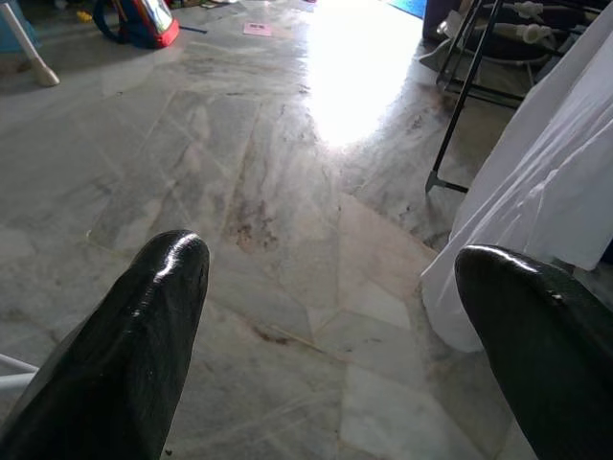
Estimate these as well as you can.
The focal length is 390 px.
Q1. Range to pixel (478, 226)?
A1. 0.742 meters

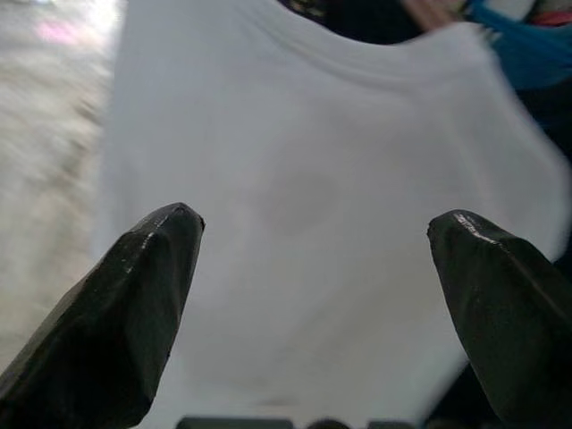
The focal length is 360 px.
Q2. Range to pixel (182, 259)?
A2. 0.088 meters

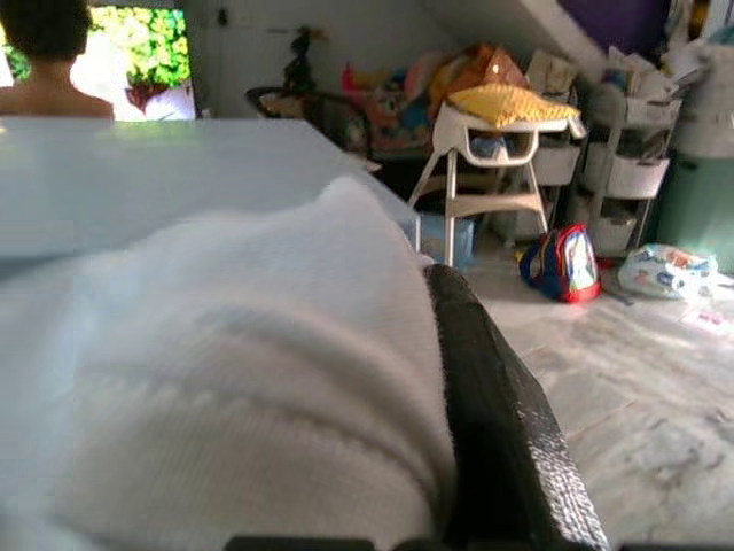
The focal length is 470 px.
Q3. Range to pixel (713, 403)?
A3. 1.366 meters

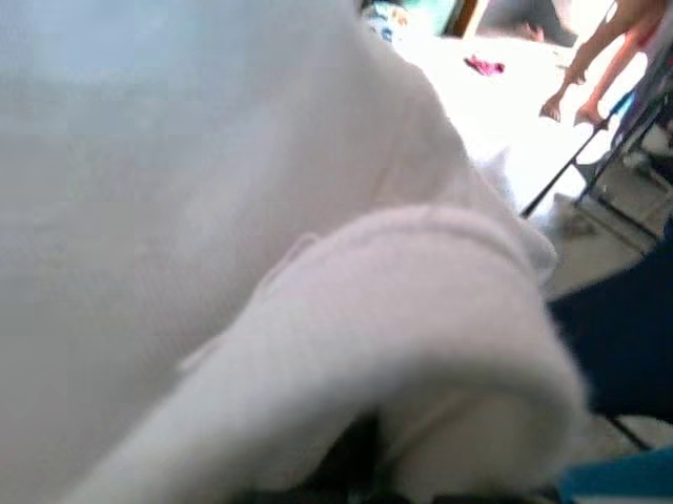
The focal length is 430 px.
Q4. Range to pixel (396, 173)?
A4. 0.099 meters

